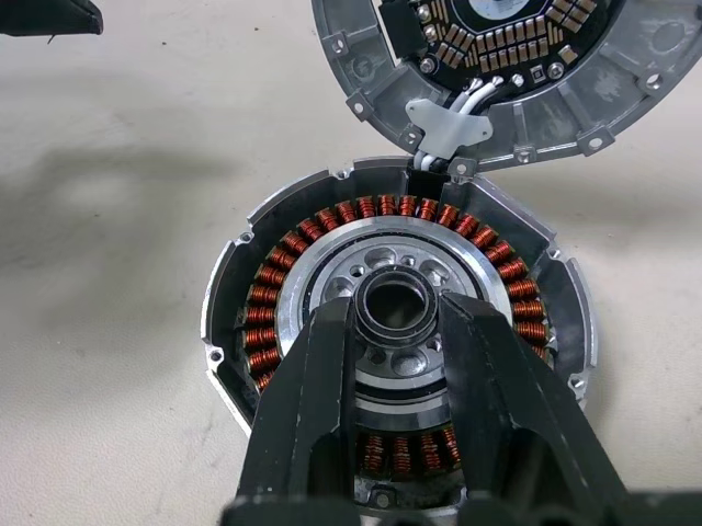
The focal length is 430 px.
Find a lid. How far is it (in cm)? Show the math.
Pixel: (572, 71)
Endpoints: (341, 87), (672, 87)
Apparent size = 672 - 341 = 331 px
Physical size ~ 7.7 cm
Distance from the camera = focal length * physical size / apparent size = 430 * 7.7 / 331 = 10.0 cm
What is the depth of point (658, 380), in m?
0.12
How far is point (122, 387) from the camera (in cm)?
12.3
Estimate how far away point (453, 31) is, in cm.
10.6
